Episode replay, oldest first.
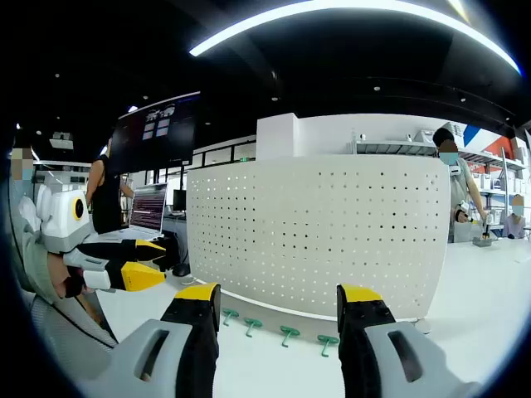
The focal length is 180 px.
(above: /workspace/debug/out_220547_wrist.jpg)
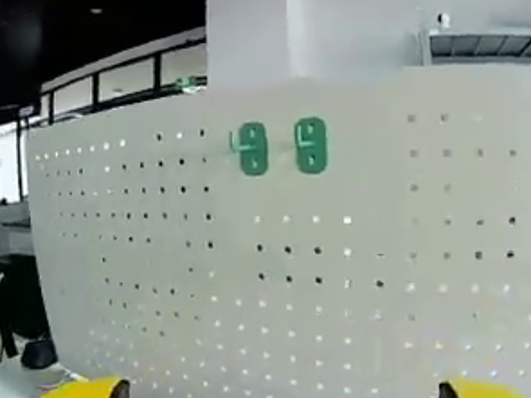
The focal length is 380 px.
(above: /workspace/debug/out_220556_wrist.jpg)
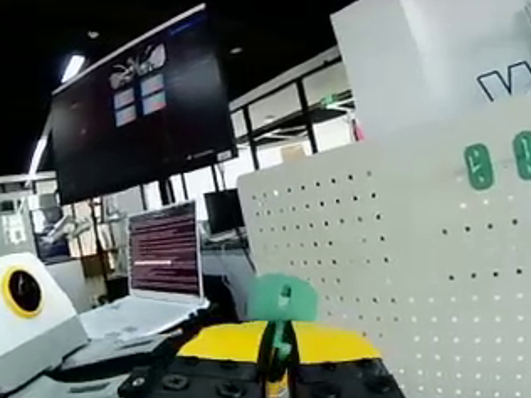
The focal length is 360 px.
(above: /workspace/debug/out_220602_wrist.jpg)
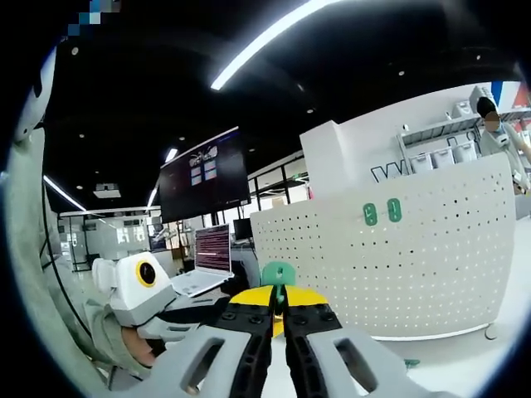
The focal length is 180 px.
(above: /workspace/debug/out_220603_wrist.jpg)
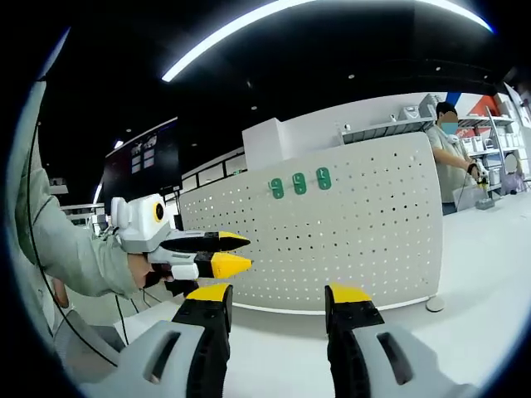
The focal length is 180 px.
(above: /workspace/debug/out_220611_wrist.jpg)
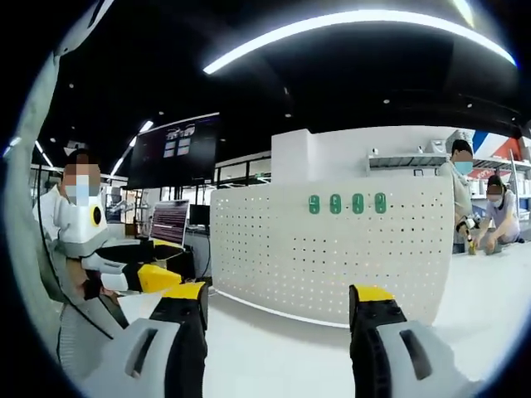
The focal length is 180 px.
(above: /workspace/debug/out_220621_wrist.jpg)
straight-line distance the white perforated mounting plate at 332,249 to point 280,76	246.2 cm
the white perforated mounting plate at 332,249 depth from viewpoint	37.9 cm
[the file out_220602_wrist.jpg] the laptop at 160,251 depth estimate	88.5 cm
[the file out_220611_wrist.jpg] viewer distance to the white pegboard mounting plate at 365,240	31.1 cm
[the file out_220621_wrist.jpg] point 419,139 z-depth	203.0 cm
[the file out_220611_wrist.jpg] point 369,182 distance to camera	30.1 cm
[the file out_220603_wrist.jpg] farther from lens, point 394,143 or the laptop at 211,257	point 394,143
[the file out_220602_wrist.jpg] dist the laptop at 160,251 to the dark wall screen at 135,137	29.8 cm
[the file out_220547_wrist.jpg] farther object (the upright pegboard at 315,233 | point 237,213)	point 237,213
